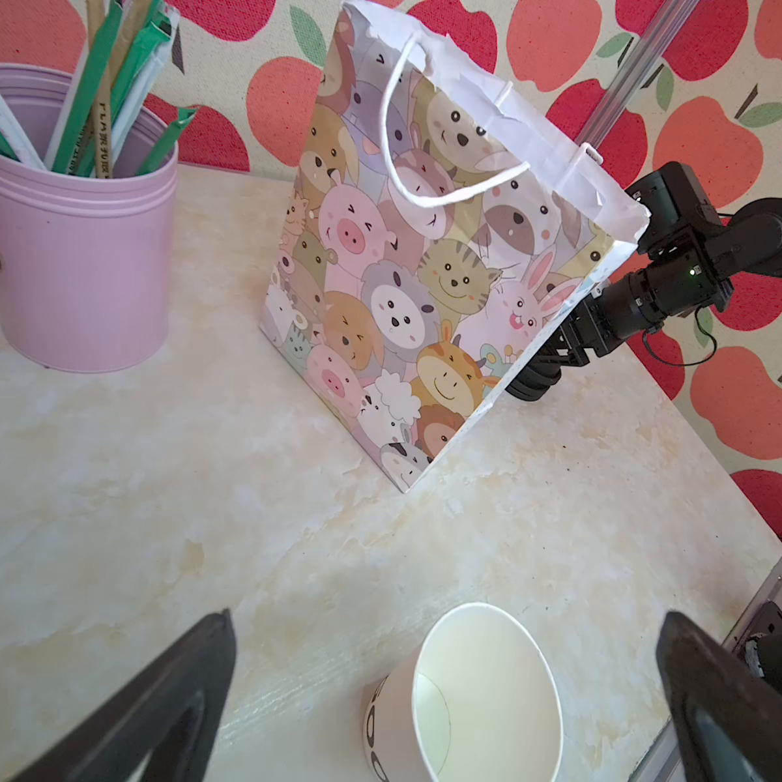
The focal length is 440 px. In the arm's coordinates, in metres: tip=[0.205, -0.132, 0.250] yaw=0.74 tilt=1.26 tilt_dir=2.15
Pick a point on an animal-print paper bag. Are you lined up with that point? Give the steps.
Animal-print paper bag: pixel (403, 284)
Going straight down, the gripper lands at: (259, 757)
Gap right in the picture ≈ 0.012 m
Gap up in the picture ≈ 0.231 m
Picture right, in the arm's axes = (cos(yaw), sin(yaw)) = (cos(0.74), sin(0.74)) = (0.738, 0.674)
Picture up, in the arm's axes = (-sin(yaw), cos(yaw)) = (-0.674, 0.738)
Move = gap right × picture right + gap up × picture up = 0.012 × (0.738, 0.674) + 0.231 × (-0.674, 0.738) = (-0.147, 0.179) m
Goal = tip + move = (0.205, -0.132) + (-0.147, 0.179) = (0.058, 0.047) m
Length of the move = √((-0.147)² + 0.179²) = 0.232 m
Lined up (within 0.02 m)? 0.232 ≥ 0.02, so no
